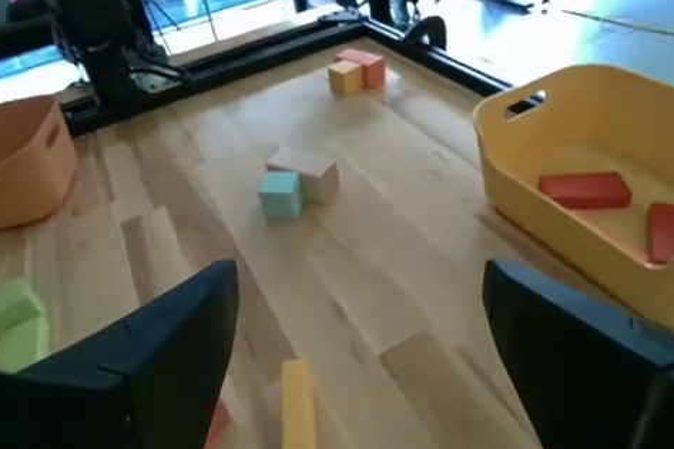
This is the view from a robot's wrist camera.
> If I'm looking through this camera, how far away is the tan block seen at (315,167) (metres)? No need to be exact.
Around 0.41 metres.
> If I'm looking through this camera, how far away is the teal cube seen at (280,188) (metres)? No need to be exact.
Around 0.39 metres.
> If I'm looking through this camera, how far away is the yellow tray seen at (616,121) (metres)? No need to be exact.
Around 0.38 metres.
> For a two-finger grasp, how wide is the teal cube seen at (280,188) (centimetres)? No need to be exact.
Around 4 centimetres.
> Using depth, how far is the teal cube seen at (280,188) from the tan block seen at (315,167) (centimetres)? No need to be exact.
Around 4 centimetres.
